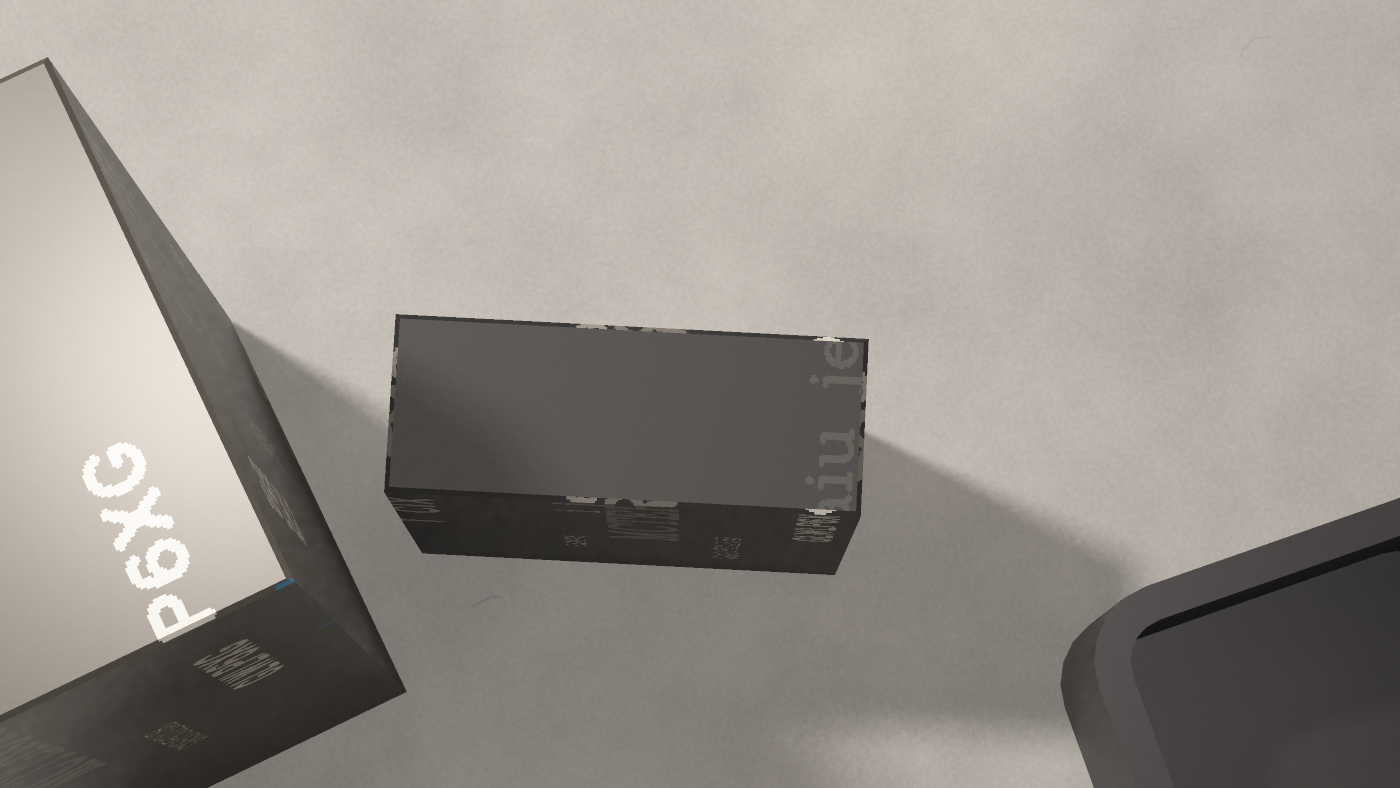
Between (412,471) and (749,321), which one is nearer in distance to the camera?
(412,471)

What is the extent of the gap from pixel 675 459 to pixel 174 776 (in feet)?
0.352

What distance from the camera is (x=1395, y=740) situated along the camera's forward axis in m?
0.669

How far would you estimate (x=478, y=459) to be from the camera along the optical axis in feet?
1.917

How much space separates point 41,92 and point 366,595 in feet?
0.693

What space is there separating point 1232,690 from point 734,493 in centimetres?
13.1

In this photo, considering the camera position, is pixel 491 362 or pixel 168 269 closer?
pixel 168 269

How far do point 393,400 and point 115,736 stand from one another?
0.079 meters

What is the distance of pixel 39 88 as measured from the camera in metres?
0.478

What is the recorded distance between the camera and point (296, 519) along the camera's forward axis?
0.559m

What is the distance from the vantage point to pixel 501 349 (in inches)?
23.11

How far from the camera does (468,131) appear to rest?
27.05 inches

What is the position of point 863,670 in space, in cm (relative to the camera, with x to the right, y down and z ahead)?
(3.0, 5.0, 67.3)

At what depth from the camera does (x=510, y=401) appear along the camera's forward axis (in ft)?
1.922

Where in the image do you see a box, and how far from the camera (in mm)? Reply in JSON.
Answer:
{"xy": [626, 443], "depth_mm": 585}

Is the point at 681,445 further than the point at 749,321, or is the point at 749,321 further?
the point at 749,321

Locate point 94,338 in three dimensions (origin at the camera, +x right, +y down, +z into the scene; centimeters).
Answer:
(-7.7, -0.7, 47.4)

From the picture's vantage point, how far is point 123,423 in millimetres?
472
